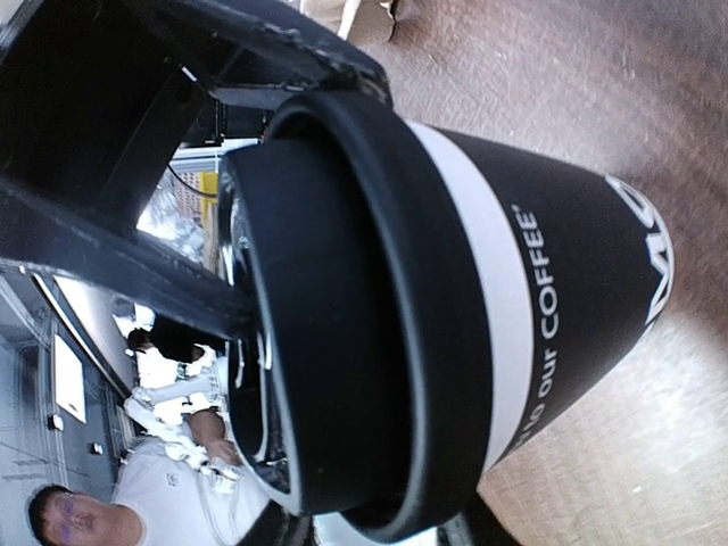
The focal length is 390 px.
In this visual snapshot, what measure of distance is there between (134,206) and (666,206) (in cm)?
17.2

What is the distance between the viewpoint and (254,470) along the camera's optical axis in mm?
74

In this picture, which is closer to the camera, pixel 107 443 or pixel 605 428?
pixel 605 428

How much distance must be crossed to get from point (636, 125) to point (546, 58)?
4.9 centimetres

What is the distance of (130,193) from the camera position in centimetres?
10.3

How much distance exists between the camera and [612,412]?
124mm

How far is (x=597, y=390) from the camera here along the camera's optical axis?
131 millimetres

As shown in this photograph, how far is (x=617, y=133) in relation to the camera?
0.111 metres

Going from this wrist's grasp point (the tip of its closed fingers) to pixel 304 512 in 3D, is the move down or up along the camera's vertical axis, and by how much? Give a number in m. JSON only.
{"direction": "up", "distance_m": 0.018}

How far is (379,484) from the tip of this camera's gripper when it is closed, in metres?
0.053

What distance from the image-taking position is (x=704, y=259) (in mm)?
89

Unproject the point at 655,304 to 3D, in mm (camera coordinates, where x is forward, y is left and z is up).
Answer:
(84, -77, -9)

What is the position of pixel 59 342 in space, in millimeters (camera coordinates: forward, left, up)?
(3440, 3607, -848)

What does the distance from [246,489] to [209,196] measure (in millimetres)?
768

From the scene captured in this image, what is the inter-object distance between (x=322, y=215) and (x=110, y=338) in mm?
5302

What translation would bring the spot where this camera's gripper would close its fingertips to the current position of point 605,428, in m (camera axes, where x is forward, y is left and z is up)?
(0.035, -0.094, -0.009)

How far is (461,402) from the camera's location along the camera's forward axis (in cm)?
4.1

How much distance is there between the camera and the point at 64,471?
2755mm

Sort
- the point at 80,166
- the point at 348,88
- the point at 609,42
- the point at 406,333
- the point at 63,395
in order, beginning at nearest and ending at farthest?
the point at 406,333 < the point at 348,88 < the point at 80,166 < the point at 609,42 < the point at 63,395

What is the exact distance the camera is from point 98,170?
88 millimetres

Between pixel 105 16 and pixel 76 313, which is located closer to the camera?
pixel 105 16

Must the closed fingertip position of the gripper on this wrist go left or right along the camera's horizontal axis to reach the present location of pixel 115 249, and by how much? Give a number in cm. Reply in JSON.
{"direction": "left", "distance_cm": 4.3}

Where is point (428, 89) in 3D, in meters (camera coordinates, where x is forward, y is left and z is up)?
(0.202, -0.033, 0.103)

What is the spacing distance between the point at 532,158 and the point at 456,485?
0.061m

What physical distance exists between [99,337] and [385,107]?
17.448ft

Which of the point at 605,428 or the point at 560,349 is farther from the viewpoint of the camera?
the point at 605,428

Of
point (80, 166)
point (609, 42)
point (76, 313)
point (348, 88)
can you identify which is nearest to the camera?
point (348, 88)
